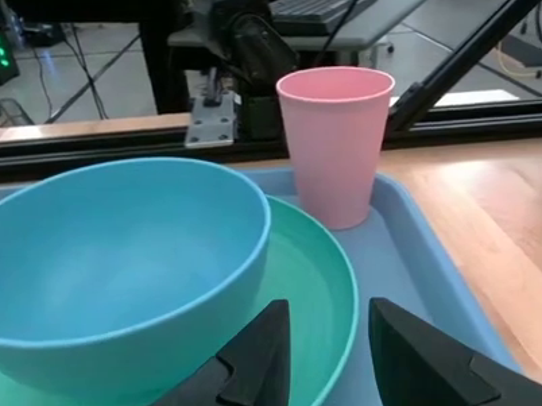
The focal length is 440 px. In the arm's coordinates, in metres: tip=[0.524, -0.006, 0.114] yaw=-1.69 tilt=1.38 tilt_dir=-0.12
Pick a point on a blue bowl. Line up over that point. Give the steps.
Blue bowl: pixel (92, 281)
Spot straight below the gripper: below the picture
Offset right in the picture: about -0.127 m
Offset up in the picture: about 0.124 m
Picture right, in the arm's axes = (cos(yaw), sin(yaw)) = (cos(-1.69), sin(-1.69)) = (-0.119, -0.993)
Picture up, in the arm's axes = (-sin(yaw), cos(yaw)) = (0.993, -0.119)
Move = offset right * picture right + offset up * picture up = -0.127 * (-0.119, -0.993) + 0.124 * (0.993, -0.119) = (0.138, 0.111) m
Target = tip + move = (0.524, -0.006) + (0.138, 0.111) = (0.662, 0.105) m
Distance to move = sqrt(0.138^2 + 0.111^2) = 0.177 m
Lined up before the move (within 0.02 m)? 0.177 >= 0.02, so no
